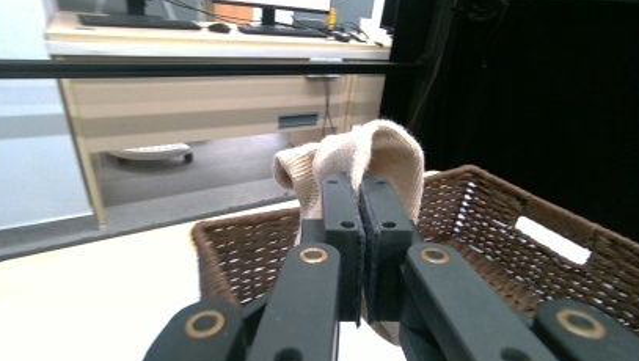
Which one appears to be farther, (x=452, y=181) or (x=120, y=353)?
(x=452, y=181)

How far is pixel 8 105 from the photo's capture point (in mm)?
1072

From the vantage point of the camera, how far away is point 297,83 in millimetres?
1577

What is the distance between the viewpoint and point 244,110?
151.1 centimetres

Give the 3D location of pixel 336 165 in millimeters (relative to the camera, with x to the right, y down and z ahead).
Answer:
(7, -6, 134)

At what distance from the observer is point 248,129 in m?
1.569

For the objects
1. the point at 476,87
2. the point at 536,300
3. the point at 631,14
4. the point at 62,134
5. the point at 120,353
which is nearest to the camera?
the point at 120,353

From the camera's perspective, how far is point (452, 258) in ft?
0.233

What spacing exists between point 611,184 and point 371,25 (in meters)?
1.374

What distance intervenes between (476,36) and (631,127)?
672mm

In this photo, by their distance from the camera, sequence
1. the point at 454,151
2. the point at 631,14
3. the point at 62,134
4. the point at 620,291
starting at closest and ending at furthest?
1. the point at 620,291
2. the point at 631,14
3. the point at 62,134
4. the point at 454,151

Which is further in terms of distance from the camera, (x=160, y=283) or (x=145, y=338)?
(x=160, y=283)

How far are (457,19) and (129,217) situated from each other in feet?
5.290

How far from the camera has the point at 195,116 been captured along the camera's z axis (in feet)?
4.653

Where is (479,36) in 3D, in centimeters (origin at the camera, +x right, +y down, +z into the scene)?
(67.7, -60.8, 144.0)

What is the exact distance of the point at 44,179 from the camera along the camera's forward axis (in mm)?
1221

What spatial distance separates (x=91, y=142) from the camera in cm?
126.4

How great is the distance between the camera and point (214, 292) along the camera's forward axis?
252 mm

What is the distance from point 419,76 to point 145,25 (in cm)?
116.1

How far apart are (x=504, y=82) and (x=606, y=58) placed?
1.144ft

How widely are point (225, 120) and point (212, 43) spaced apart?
0.318 m

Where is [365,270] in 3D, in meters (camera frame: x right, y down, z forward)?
(0.012, 0.023, 0.086)

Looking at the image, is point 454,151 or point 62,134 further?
point 454,151
